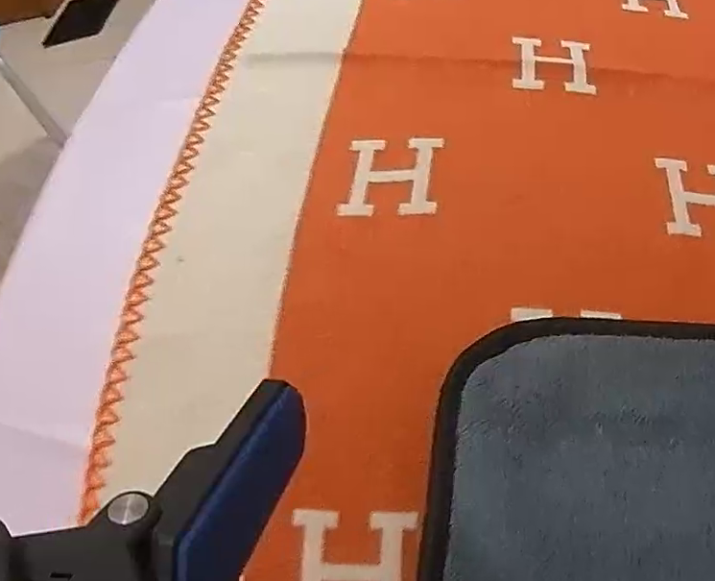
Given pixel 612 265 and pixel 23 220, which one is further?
pixel 23 220

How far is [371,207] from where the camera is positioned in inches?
10.54

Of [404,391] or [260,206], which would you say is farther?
[260,206]

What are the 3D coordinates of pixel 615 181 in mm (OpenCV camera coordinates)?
(120, -50, 253)

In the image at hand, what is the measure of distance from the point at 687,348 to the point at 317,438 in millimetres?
148

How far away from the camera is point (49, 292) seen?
0.277m

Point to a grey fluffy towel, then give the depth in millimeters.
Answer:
(641, 549), 169 millimeters

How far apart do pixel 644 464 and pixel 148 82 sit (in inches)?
13.39

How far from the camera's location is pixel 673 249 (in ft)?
0.762

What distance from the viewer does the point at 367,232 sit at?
10.31 inches

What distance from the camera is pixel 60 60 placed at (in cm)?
167.5

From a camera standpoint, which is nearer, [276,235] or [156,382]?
[156,382]

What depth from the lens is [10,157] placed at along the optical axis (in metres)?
1.488

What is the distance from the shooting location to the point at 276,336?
245 millimetres

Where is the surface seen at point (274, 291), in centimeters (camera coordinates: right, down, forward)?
(-3.6, 0.1, 25.5)

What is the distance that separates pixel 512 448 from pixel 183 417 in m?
0.131

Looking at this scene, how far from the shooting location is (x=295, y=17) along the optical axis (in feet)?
1.144

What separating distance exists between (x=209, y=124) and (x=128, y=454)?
0.582 ft

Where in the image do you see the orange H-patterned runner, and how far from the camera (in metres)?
(612,156), 0.261 metres
